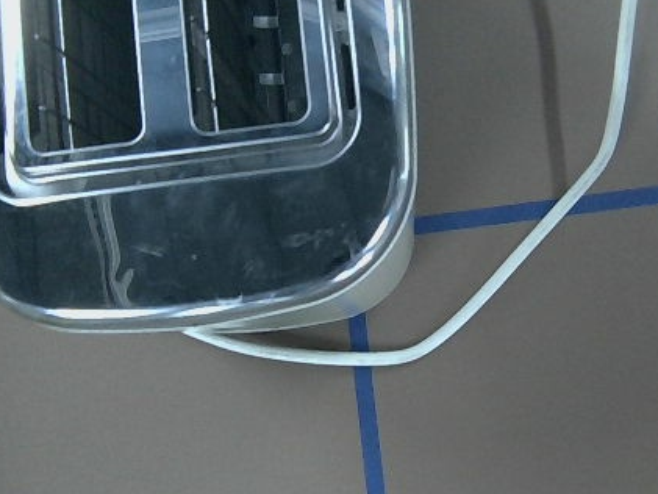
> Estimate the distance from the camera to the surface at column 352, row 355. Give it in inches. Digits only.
16
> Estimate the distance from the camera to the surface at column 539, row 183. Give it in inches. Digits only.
16
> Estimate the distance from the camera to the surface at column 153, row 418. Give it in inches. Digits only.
16
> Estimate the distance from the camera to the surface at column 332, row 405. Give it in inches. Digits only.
16
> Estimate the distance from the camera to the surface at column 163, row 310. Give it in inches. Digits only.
9
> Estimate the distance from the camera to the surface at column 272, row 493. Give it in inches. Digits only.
16
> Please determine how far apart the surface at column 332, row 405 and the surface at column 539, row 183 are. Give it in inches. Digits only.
7
